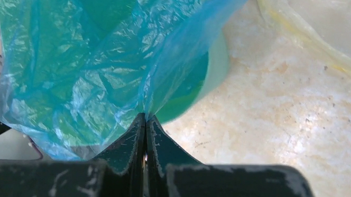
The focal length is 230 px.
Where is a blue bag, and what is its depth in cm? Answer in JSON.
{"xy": [87, 51], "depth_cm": 26.8}
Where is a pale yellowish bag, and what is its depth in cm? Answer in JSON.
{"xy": [319, 15], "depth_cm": 33.1}
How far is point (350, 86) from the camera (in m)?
0.33
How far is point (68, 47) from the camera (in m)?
0.26
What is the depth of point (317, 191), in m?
0.35
